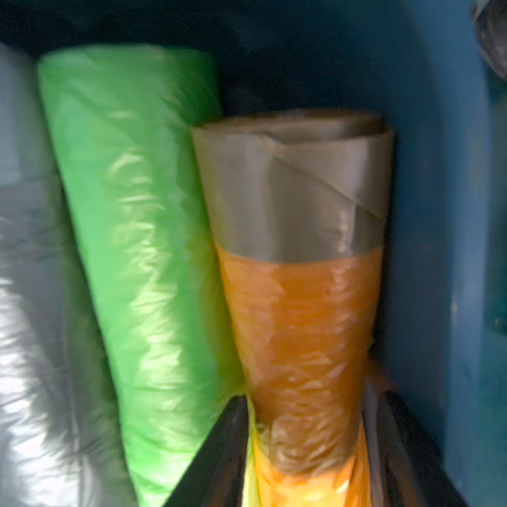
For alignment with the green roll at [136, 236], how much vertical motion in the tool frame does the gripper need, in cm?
up 5.0 centimeters

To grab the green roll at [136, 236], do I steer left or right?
left

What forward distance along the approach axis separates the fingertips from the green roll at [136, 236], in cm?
1.1 centimeters

